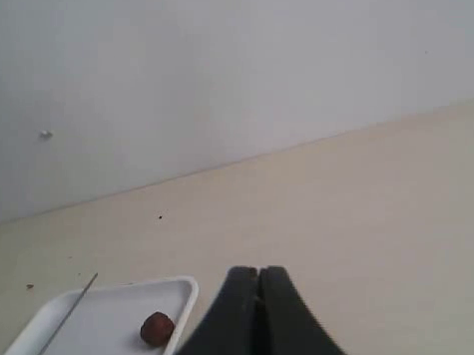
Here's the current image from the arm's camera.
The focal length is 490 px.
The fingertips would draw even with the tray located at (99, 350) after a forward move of ten inches.
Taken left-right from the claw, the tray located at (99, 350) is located five inches left.
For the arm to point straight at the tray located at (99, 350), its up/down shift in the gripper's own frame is nine inches down.
